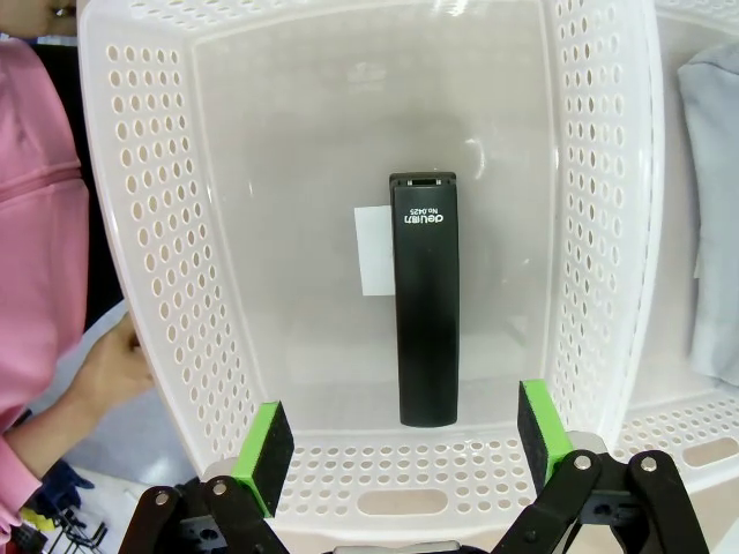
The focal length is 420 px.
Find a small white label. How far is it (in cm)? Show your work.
Position in the image: (374, 249)
Edge pixels: (372, 207), (377, 296)
Size in the image = sqrt((377 - 372)^2 + (296 - 207)^2) = 89 px
Physical size ≈ 4.9 cm
Depth = focal length * physical size / size in the image = 420 * 4.9 / 89 = 23.1 cm
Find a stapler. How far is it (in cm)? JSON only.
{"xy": [425, 299], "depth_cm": 18.2}
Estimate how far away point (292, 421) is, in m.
0.274
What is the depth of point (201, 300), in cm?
20.8
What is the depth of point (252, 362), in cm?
25.5
